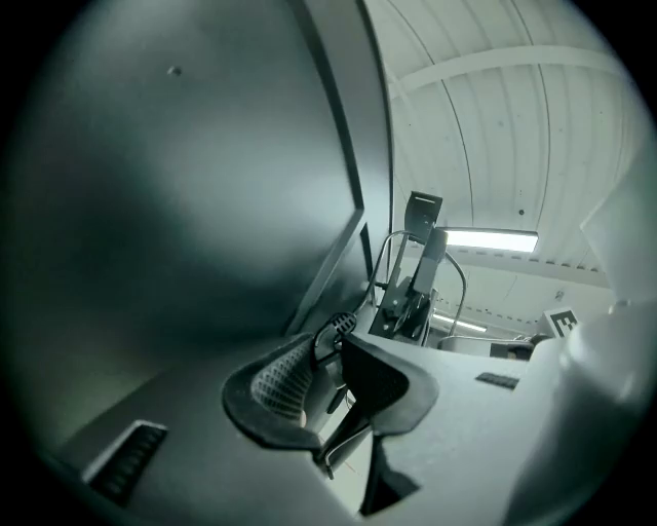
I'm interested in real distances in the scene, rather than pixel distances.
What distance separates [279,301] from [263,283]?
0.072 ft

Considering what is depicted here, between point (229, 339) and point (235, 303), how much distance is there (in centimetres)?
2.3

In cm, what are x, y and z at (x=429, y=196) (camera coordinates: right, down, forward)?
(34.5, -20.8, 43.6)

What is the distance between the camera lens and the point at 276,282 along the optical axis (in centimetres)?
9.4

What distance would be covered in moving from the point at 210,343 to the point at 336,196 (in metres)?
0.127

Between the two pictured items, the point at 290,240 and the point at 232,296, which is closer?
the point at 232,296

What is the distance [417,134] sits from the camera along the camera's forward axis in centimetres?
97.0

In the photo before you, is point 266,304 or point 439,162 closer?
point 266,304

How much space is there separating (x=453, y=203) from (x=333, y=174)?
1811 millimetres

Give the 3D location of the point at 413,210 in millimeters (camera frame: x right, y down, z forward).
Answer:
(327, -185, 519)

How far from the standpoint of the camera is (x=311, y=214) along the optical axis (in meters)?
0.101

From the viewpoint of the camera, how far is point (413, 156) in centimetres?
115.7

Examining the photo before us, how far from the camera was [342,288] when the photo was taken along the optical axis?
0.593 feet

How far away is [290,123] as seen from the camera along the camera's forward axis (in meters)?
0.064

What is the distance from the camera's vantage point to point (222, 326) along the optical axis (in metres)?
0.069

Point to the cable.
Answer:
[331,330]

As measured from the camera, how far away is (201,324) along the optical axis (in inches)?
2.32

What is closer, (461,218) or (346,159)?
(346,159)
